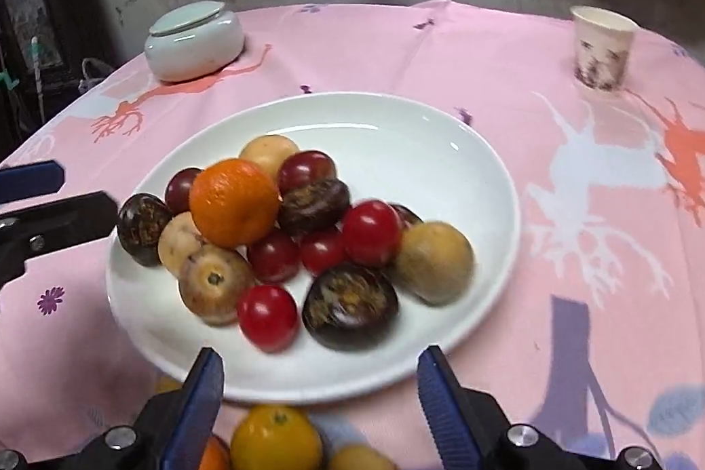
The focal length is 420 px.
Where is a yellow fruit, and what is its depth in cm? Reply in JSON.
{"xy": [277, 452], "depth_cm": 14.6}
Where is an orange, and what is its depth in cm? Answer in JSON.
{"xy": [231, 197], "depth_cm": 20.0}
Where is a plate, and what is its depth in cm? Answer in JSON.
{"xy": [393, 148], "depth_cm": 29.9}
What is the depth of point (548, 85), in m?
0.359
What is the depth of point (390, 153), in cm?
29.8
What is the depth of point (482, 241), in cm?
22.3
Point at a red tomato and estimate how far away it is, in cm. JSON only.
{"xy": [269, 323], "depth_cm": 19.6}
